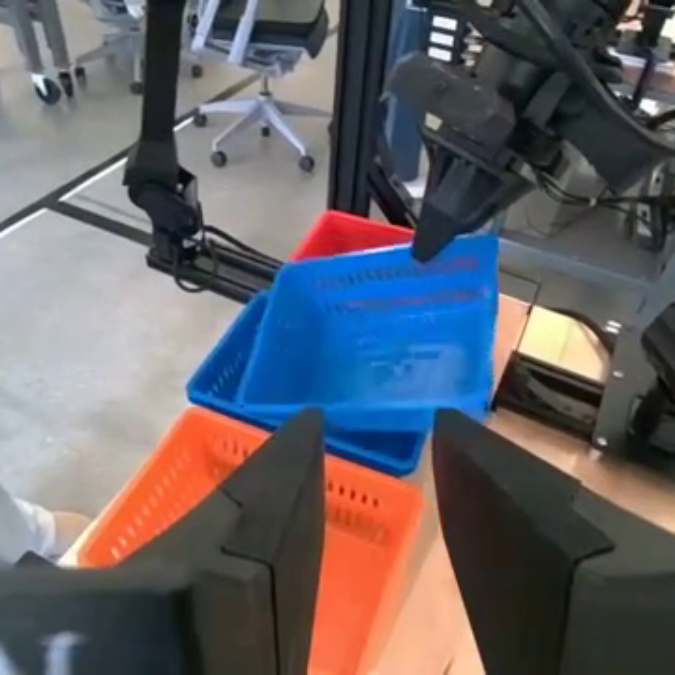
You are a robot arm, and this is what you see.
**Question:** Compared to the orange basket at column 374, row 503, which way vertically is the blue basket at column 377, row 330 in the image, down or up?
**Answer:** Up.

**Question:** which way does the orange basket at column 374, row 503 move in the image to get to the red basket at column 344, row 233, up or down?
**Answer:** Up.

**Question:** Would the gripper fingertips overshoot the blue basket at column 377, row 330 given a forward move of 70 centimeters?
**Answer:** Yes.

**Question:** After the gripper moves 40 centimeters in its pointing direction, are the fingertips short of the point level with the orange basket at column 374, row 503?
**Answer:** No.

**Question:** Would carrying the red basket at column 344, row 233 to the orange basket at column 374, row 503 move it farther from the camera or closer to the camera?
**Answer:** Closer.

